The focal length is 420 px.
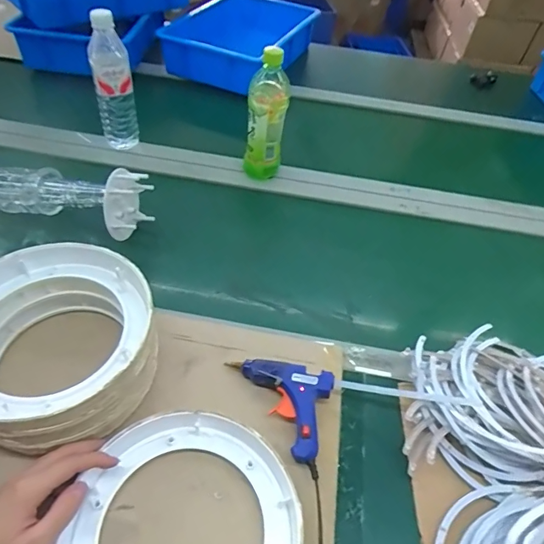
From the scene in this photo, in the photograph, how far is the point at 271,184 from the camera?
79.5 centimetres

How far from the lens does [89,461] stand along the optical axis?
1.298ft

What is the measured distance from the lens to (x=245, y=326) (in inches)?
22.23

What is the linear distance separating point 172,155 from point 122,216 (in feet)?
0.77

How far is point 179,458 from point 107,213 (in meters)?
0.36

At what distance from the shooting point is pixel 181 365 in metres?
0.53

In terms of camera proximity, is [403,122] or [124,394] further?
[403,122]

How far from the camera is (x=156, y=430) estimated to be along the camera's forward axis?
1.478 feet

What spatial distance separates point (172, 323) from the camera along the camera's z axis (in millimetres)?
554

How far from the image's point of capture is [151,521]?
407mm

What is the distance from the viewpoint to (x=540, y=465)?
45.3cm

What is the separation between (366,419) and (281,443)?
10.5 cm

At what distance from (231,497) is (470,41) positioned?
274.6 centimetres

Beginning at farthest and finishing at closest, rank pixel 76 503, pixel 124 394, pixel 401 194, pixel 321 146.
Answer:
pixel 321 146, pixel 401 194, pixel 124 394, pixel 76 503

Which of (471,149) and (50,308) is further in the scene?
(471,149)

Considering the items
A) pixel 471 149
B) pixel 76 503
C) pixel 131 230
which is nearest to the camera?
pixel 76 503

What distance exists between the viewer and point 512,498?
0.43m

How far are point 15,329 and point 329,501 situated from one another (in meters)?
0.43

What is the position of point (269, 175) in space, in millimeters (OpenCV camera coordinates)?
(-6, -177, 788)

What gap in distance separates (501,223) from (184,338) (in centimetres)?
62.9

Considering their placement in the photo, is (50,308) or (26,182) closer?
(50,308)

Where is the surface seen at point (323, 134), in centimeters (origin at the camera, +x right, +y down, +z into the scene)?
(15.3, -41.7, 129.9)

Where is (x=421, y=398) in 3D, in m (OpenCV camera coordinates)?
(0.166, 0.141, 0.476)
